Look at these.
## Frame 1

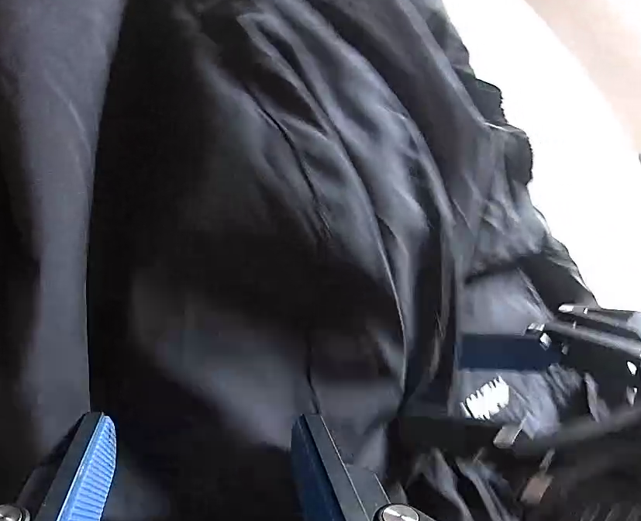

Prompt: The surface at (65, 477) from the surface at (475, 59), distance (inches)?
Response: 24.3 inches

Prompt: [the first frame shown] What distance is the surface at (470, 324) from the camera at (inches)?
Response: 10.5 inches

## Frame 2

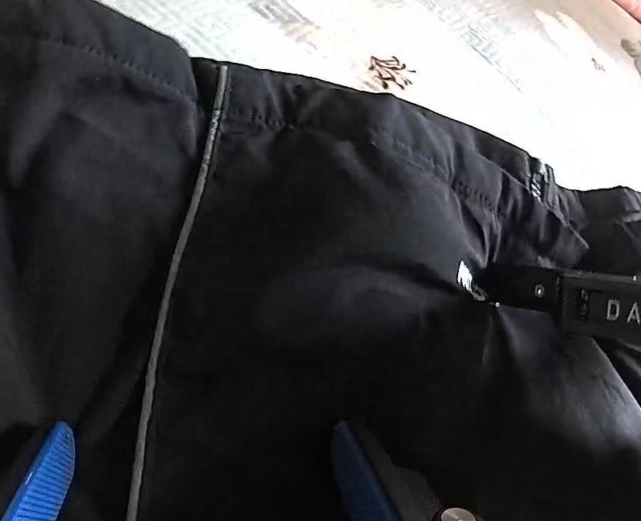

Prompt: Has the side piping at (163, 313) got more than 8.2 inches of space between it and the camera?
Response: nope

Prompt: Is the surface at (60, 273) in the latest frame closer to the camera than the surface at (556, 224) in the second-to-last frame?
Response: yep

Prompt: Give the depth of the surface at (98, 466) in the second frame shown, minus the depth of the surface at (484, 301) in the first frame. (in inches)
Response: -7.0 inches

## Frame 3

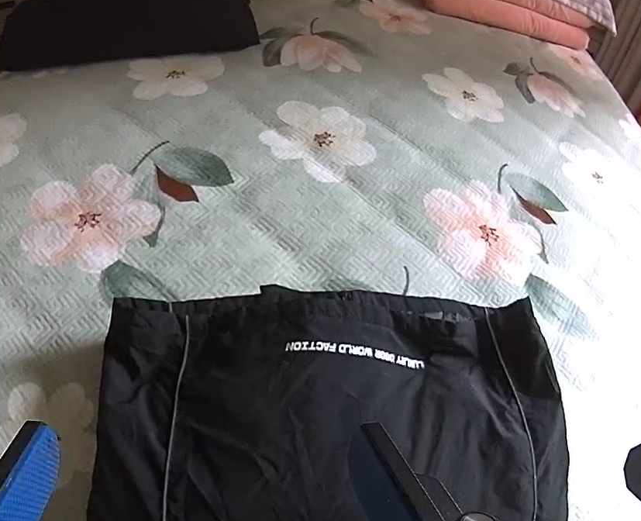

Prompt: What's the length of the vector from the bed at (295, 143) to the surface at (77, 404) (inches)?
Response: 19.3 inches

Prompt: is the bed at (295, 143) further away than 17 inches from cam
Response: yep

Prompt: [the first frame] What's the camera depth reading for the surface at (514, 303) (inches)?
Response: 11.9 inches

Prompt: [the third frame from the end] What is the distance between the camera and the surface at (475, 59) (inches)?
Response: 21.7 inches

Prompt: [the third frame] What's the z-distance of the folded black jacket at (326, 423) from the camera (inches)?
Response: 16.1 inches

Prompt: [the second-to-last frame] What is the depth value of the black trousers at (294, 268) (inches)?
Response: 5.7 inches

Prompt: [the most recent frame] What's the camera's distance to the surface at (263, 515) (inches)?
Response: 14.1 inches

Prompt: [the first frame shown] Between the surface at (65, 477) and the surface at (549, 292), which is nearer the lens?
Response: the surface at (65, 477)

